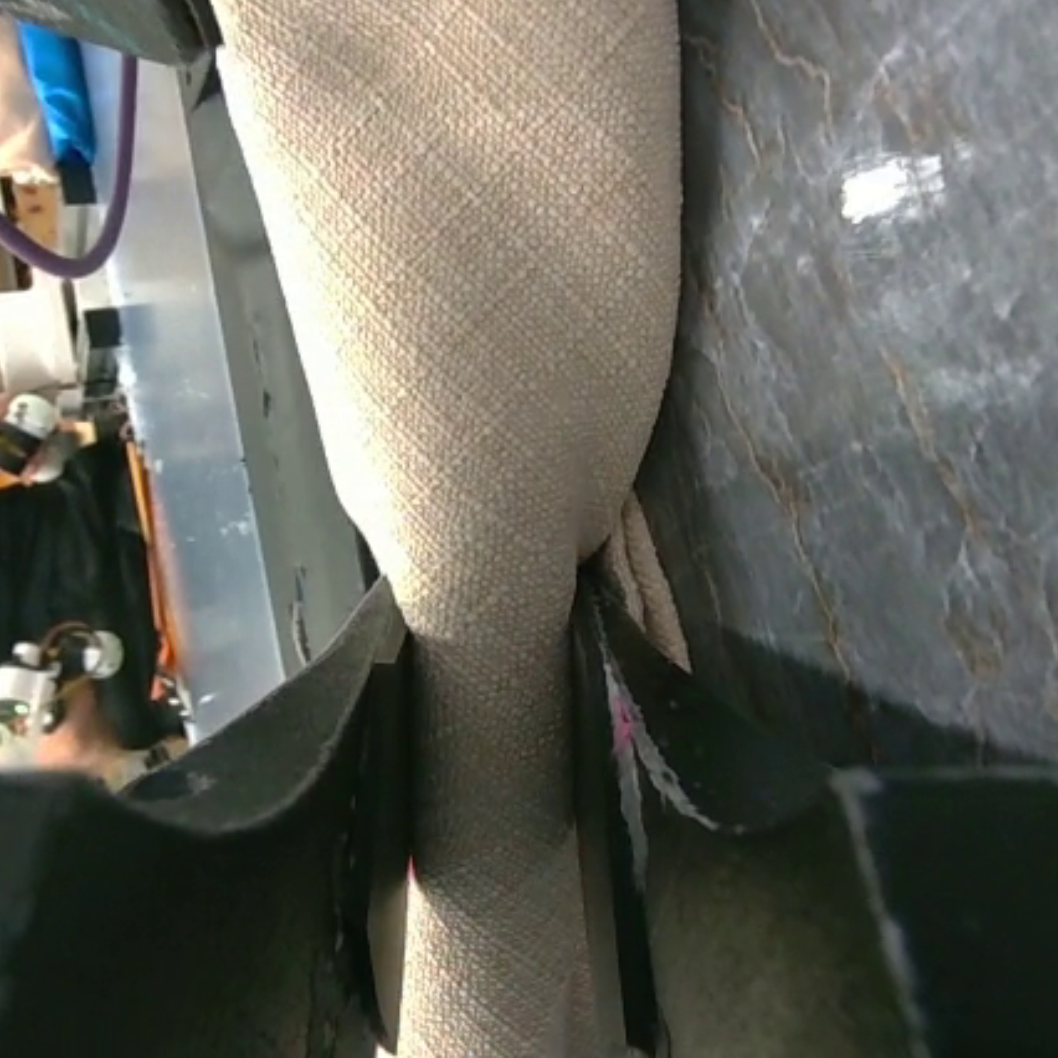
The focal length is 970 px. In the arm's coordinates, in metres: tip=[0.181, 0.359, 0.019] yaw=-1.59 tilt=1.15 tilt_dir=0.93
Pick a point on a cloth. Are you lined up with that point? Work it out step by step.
Cloth: at (450, 53)
Going straight down, the gripper lands at: (574, 580)
Gap right in the image ≈ 0.018 m (measured in the arm's xy plane; from this camera angle, the point appears left of the landing spot)
Gap up in the image ≈ 0.075 m
Image right, in the arm's axes = (cos(yaw), sin(yaw)) = (cos(-1.59), sin(-1.59)) = (-0.019, -1.000)
Image up, in the arm's axes = (-sin(yaw), cos(yaw)) = (1.000, -0.019)
Move = gap right × image right + gap up × image up = 0.018 × (-0.019, -1.000) + 0.075 × (1.000, -0.019) = (0.075, -0.019) m
New position = tip + move = (0.181, 0.359) + (0.075, -0.019) = (0.256, 0.340) m
Distance to move = √(0.075² + (-0.019)²) = 0.077 m
Lined up (within 0.02 m)? 0.077 ≥ 0.02, so no
